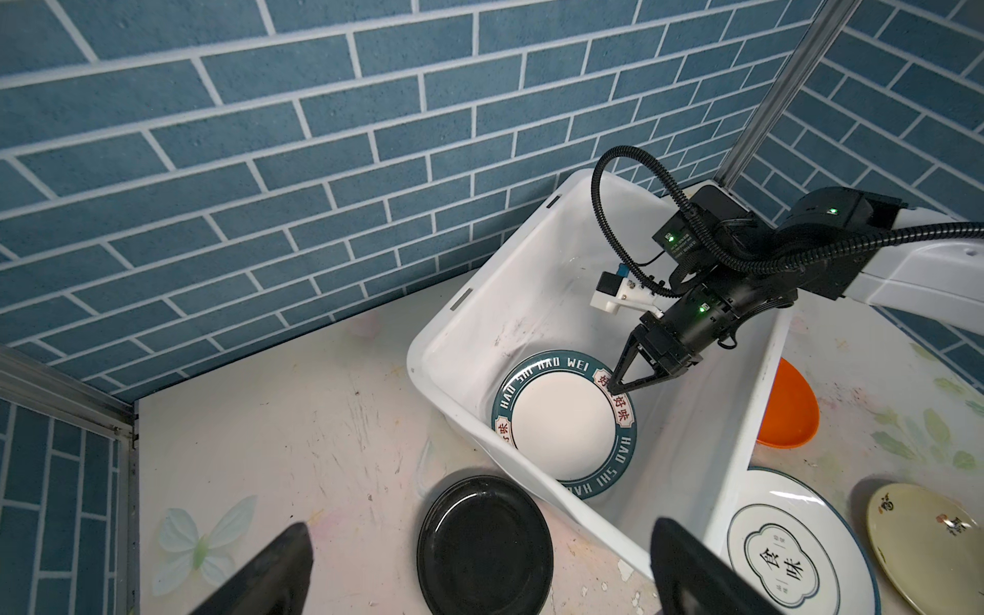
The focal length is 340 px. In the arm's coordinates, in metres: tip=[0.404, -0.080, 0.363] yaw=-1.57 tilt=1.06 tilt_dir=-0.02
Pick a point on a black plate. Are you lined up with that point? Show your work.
Black plate: pixel (483, 543)
Going straight down, the gripper lands at: (464, 575)
Offset right in the image ≈ 0.020 m
Offset up in the image ≈ 0.028 m
Image right, in the arm's axes = (cos(yaw), sin(yaw)) = (cos(-1.57), sin(-1.57)) = (0.001, -1.000)
Image up, in the arm's axes = (-sin(yaw), cos(yaw)) = (1.000, 0.001)
Move = offset right × image right + offset up × image up = 0.020 × (0.001, -1.000) + 0.028 × (1.000, 0.001) = (0.028, -0.020) m
New position = tip + move = (0.404, -0.080) + (0.028, -0.020) = (0.432, -0.100) m
Length of the move = √(0.028² + (-0.020)²) = 0.034 m
Lined up (within 0.02 m)? 0.034 ≥ 0.02, so no
